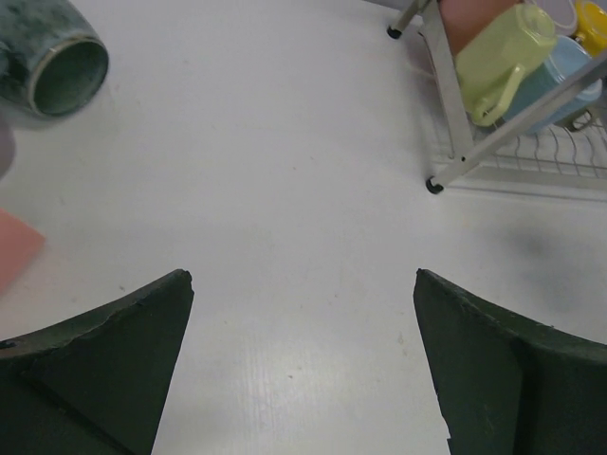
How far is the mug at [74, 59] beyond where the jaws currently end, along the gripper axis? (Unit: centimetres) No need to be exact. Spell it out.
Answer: Twenty-three centimetres.
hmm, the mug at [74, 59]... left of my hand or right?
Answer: Left.
